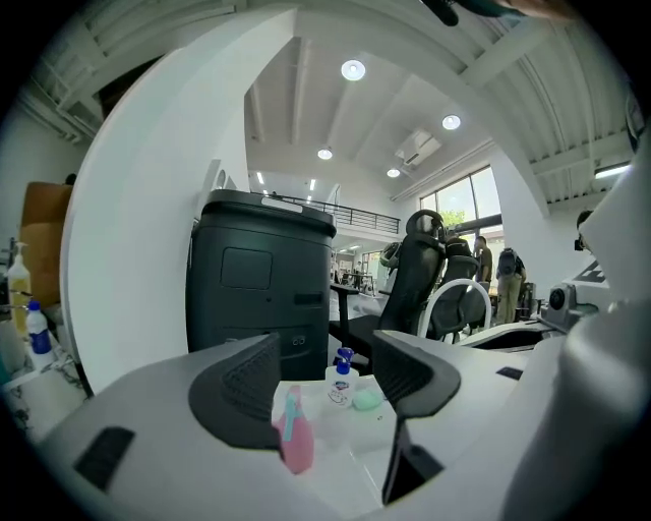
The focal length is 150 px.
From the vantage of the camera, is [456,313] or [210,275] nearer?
[210,275]

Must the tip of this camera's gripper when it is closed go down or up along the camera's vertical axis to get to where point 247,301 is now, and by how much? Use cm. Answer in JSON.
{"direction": "down", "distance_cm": 7.8}

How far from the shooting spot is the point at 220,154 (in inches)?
53.16

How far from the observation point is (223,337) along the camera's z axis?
1.330ft

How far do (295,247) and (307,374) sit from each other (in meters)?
0.511

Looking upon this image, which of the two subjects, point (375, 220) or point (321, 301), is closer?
point (321, 301)

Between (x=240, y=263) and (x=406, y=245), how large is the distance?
63.0 cm

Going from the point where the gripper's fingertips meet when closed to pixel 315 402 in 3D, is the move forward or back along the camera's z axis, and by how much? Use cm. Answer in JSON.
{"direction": "forward", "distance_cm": 18.6}

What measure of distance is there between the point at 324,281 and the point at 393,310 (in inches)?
14.10

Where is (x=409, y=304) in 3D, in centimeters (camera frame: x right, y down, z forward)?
(42.2, 22.6, 70.3)

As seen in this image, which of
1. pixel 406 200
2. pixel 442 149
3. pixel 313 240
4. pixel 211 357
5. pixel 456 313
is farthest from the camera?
pixel 406 200

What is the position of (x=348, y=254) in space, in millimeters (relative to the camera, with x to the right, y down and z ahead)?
(1003, -236, 6762)

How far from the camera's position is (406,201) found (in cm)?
649.9

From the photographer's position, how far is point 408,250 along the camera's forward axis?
1.970ft

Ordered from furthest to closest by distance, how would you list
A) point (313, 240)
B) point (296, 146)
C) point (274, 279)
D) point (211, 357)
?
point (296, 146), point (313, 240), point (274, 279), point (211, 357)

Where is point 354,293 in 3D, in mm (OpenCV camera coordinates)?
(148, 173, 774)

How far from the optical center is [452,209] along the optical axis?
4670 mm

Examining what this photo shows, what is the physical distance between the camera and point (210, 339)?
0.388m

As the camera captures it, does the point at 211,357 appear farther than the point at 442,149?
No

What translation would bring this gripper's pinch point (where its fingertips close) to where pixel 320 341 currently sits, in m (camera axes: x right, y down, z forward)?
(-0.028, 0.279, 0.473)

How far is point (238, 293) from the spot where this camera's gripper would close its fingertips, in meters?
0.429

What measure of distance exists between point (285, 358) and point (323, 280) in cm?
32.8

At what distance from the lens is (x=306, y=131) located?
14.342 feet

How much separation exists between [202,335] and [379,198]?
7.311 metres

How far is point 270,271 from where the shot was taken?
18.82 inches

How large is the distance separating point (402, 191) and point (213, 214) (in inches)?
285.77

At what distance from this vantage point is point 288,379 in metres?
0.490
